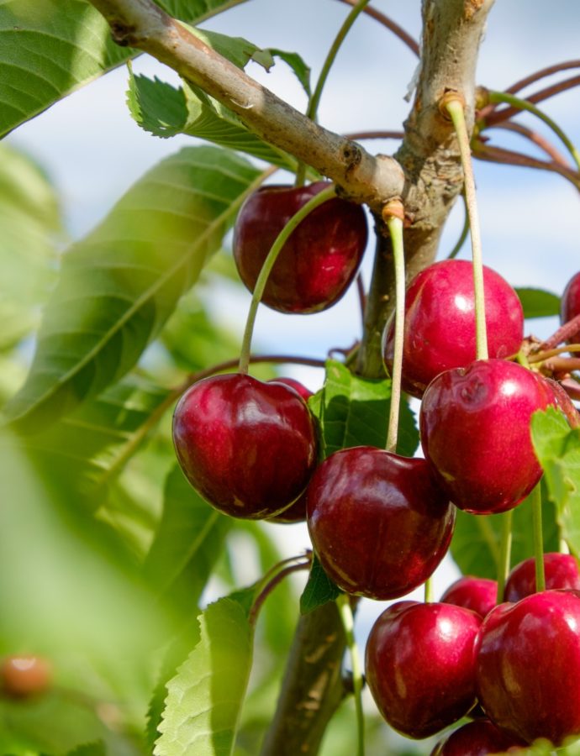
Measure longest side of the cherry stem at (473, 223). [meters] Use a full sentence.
From one end to the other, the cherry stem at (473, 223) is roughly 0.041 m.
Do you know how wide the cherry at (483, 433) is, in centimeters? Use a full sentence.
The cherry at (483, 433) measures 2.2 cm across.
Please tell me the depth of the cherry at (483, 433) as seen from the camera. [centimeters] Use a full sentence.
Along the camera's viewing axis, the cherry at (483, 433) is 20.8 cm out.
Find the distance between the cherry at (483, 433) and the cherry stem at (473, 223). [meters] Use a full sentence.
The 3D distance between the cherry at (483, 433) and the cherry stem at (473, 223) comes to 0.038 m.
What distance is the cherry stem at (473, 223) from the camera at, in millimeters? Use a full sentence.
From the lens, the cherry stem at (473, 223) is about 229 mm away.
